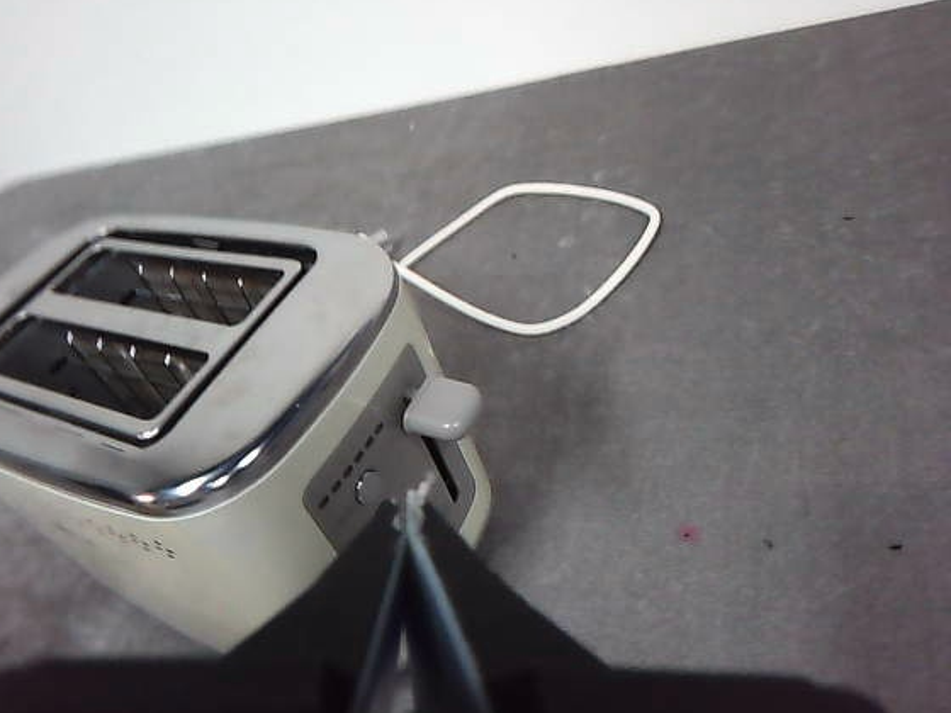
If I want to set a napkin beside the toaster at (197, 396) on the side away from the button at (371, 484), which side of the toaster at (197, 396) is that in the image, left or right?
Left
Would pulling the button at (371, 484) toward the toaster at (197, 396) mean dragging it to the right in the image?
No
